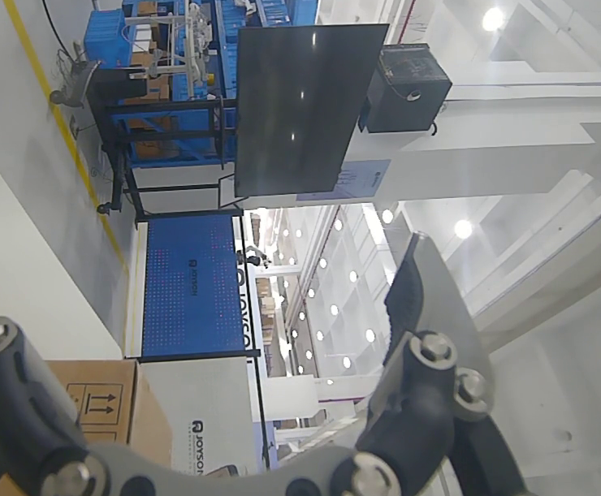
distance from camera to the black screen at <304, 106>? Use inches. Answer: 94.9 inches
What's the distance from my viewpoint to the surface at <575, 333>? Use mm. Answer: 5028 millimeters
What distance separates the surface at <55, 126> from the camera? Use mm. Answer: 1868 millimeters
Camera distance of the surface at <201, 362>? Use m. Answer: 3.194 meters
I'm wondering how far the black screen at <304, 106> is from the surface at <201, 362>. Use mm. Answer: 2159 millimeters
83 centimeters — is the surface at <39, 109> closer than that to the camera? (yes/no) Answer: no
